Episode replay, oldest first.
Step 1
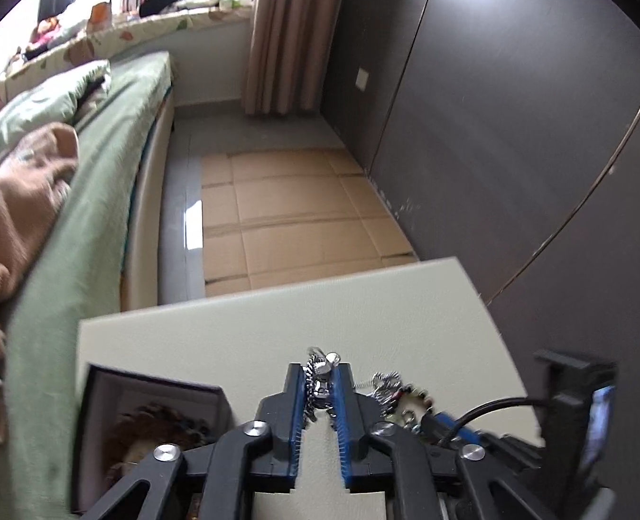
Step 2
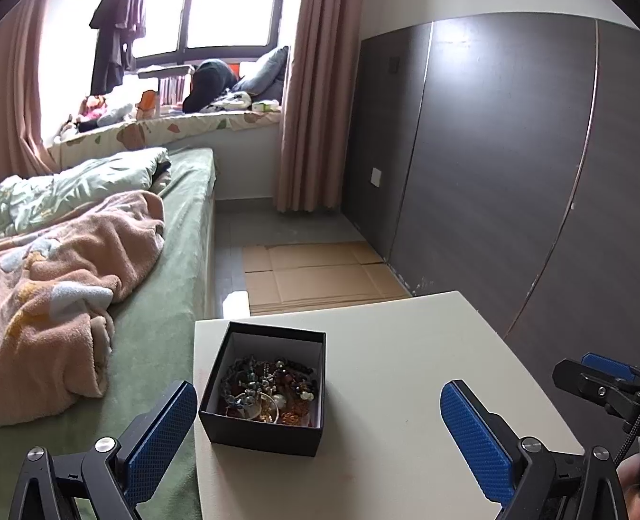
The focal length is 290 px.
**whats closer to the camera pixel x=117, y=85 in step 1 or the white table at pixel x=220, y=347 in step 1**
the white table at pixel x=220, y=347 in step 1

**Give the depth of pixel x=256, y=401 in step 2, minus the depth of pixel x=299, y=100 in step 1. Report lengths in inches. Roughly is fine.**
-46 inches

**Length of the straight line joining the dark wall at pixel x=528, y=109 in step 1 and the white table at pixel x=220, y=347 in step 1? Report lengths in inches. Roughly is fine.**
~28 inches

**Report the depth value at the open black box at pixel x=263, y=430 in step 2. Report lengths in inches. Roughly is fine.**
~8 inches

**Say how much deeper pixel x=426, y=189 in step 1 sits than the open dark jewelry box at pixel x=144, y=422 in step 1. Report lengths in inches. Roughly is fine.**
~28 inches

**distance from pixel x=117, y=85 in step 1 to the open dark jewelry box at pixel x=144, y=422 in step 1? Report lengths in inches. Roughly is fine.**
~38 inches

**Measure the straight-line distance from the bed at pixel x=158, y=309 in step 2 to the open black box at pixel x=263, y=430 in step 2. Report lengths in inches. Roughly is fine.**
~10 inches

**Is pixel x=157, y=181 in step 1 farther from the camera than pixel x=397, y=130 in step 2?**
nope

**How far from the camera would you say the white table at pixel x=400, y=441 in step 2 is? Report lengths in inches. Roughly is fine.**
~10 inches

